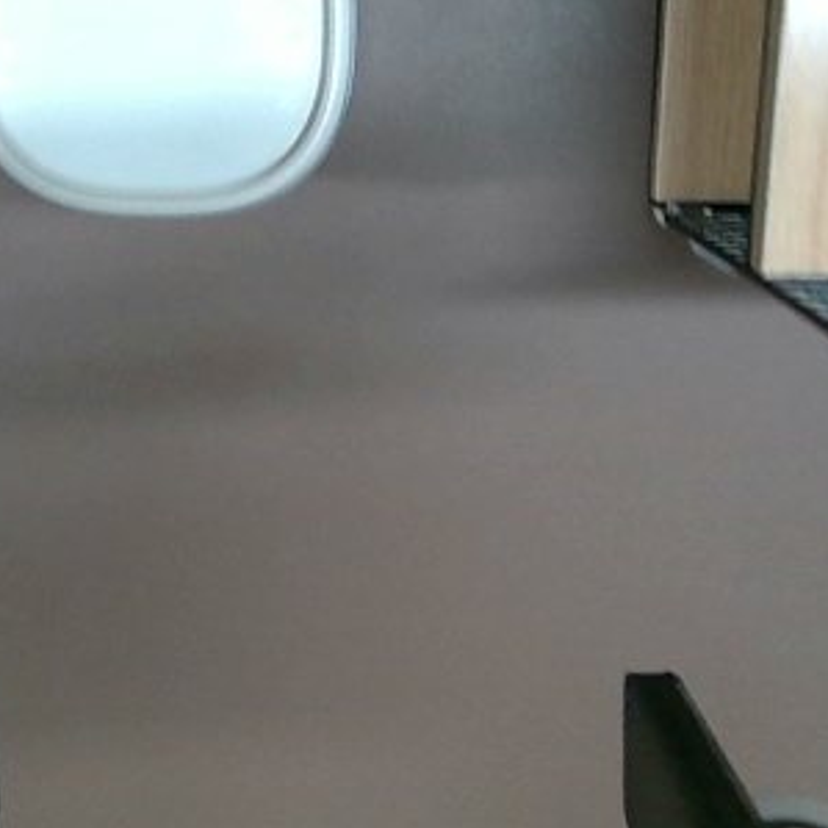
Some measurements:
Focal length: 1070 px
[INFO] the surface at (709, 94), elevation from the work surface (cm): 1.9
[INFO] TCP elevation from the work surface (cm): 34.9
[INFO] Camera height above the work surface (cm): 48.5
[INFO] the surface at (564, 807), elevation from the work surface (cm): 0.0
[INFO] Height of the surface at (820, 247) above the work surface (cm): 16.4
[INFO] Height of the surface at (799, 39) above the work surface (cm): 16.2
